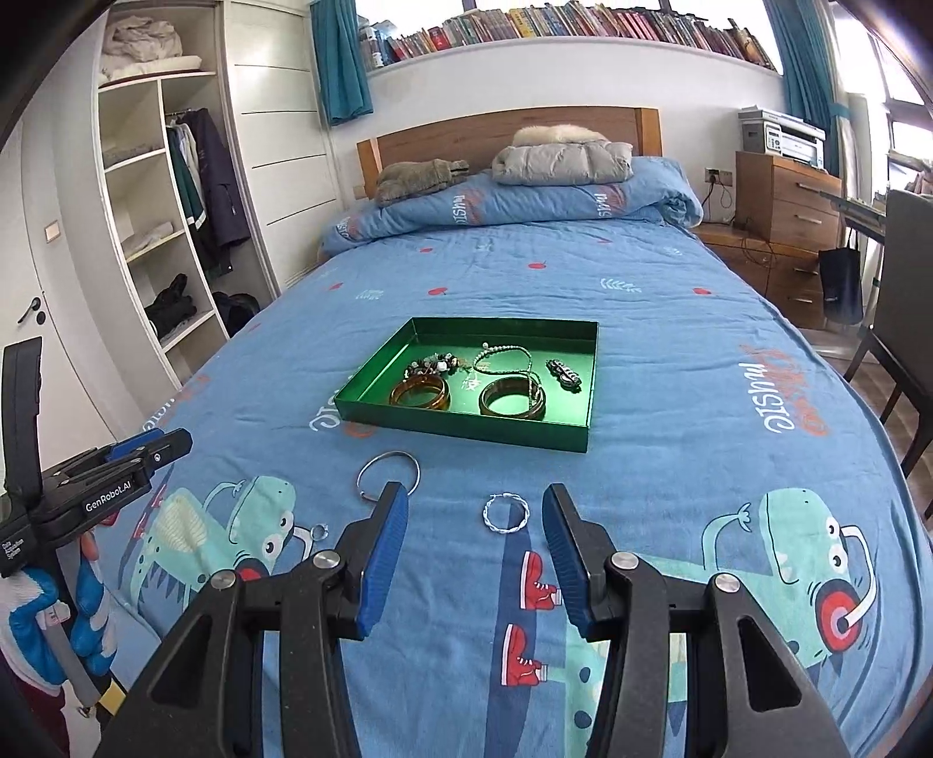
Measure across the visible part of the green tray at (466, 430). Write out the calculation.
Real size: about 30.8 cm
Edges: (365, 362), (594, 388)
Apparent size = sqrt((594 - 365)^2 + (388 - 362)^2) = 230 px
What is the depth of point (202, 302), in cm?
114.5
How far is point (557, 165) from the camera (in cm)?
110.3
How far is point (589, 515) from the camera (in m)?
0.287
